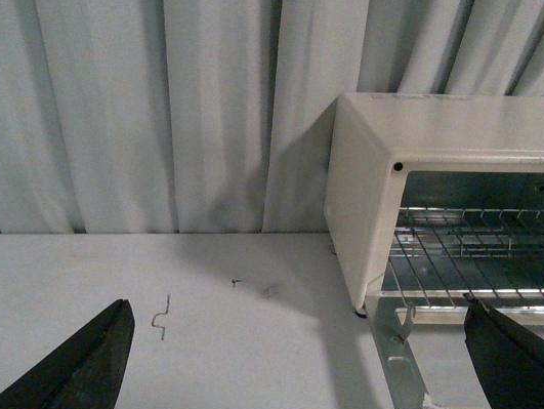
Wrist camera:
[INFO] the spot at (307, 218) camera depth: 57 centimetres
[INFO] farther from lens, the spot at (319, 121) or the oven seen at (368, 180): the spot at (319, 121)
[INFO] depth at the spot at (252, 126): 49 centimetres
